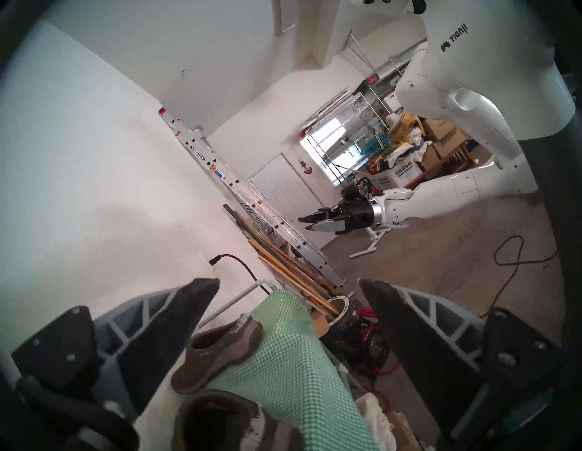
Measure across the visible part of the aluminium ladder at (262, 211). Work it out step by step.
Actual size: about 268.9 cm
Edge pixels: (160, 109), (342, 290)
Apparent size = sqrt((342 - 160)^2 + (290 - 109)^2) = 257 px
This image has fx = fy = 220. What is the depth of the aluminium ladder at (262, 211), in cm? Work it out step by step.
Depth = focal length * actual size / apparent size = 220 * 268.9 / 257 = 230.2 cm
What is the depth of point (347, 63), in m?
3.950
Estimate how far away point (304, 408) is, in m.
0.222
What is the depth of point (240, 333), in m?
0.374
